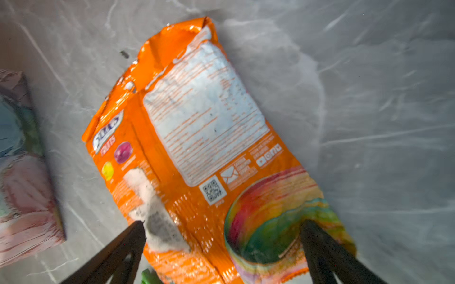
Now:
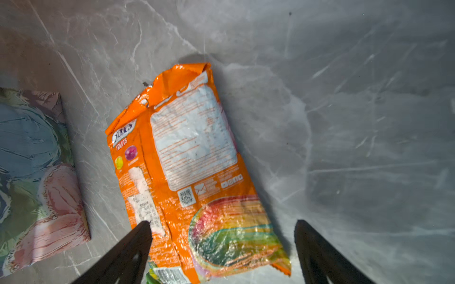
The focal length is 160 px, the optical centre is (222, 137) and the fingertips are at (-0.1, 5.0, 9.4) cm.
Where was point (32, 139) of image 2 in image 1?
out of view
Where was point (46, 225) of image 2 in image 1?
[5, 225]
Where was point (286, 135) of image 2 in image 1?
[294, 101]
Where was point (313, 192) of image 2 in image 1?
[327, 167]
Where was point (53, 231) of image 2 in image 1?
[16, 232]
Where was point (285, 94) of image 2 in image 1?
[292, 52]
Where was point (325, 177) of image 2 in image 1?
[341, 148]
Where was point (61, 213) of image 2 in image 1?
[25, 210]
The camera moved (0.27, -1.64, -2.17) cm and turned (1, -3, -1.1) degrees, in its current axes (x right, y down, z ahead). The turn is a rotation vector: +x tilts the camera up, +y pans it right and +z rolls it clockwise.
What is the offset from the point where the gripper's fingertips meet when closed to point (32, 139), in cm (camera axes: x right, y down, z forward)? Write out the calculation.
Match in image 1: out of view, so can't triangulate
Estimated depth ≈ 17.8 cm
Right of the camera = (x - centre x) × depth / focal length = (32 - 222) × 17.8 / 160 = -21.1 cm
Down from the camera = (y - centre y) × depth / focal length = (139 - 137) × 17.8 / 160 = 0.2 cm
Offset = (right, down, depth) - fingertips = (-21.1, 0.2, 17.8) - (-0.1, 5.0, 9.4) = (-21.0, -4.8, 8.4) cm
Between the fingers? no
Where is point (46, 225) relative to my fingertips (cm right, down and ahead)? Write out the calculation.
Match in image 1: (5, 225)
Lens distortion: small
Corrected for the turn = (5, 225) rotated by (-1, 3, 1.1) degrees = (24, 219)
Shift in x = 24 - 46 = -22 px
Pixels from centre = 24 - 222 = -198 px
Depth = (focal length × move right - pixels from centre × move ahead) / shift = (160 × 0.27 - (-198) × (-2.17)) / (-22) = (43.2 - 429.66) / (-22) = -386.46 / (-22) = 17.6 cm
Right of the camera ≈ -19.3 cm
Down from the camera ≈ 9.1 cm
Offset = (right, down, depth) - fingertips = (-19.3, 9.1, 17.6) - (-0.1, 5.0, 9.4) = (-19.2, 4.1, 8.2) cm
Between the fingers? no
